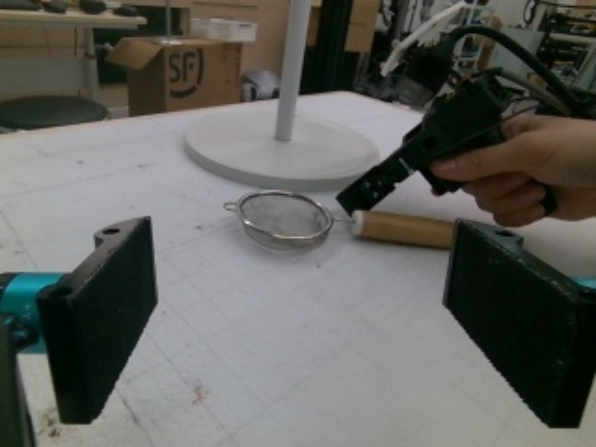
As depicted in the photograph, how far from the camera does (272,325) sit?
0.217m

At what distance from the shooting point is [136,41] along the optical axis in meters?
1.675

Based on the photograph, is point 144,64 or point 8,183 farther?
point 144,64

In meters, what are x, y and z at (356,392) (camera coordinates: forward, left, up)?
(0.189, -0.027, -0.078)

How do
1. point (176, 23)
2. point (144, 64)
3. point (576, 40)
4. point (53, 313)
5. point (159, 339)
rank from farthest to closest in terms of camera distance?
1. point (576, 40)
2. point (176, 23)
3. point (144, 64)
4. point (159, 339)
5. point (53, 313)

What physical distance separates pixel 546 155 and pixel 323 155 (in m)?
0.196

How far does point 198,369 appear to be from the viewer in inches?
7.27

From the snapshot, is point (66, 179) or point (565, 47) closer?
point (66, 179)

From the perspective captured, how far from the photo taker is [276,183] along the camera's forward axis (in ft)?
1.170

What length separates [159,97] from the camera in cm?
174.8

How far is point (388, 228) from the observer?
0.988 feet

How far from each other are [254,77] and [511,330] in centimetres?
264.3

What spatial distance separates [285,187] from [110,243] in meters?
0.277

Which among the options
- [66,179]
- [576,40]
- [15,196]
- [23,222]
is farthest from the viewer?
[576,40]

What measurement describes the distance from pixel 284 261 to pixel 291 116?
0.685 feet

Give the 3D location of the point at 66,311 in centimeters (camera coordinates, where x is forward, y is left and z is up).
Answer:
(6.4, 3.9, -1.5)

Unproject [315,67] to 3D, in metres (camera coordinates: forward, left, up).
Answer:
(2.463, -0.101, 0.941)

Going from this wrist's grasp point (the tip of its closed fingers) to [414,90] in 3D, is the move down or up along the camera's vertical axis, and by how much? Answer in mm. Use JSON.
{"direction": "up", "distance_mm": 108}

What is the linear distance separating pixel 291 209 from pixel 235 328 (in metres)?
0.126

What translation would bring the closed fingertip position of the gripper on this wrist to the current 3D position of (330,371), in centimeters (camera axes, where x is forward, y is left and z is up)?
(8.3, -1.6, -6.4)

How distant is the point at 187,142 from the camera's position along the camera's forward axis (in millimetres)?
401

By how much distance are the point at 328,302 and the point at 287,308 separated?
26 mm

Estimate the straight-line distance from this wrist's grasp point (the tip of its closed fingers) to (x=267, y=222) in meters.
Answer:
0.185

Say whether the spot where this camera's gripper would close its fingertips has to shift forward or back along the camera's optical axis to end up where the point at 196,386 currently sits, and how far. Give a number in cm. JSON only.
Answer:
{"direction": "forward", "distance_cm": 6.3}

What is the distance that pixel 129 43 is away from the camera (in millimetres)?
1688

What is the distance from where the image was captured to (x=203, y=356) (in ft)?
0.628

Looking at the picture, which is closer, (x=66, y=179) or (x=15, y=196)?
(x=15, y=196)
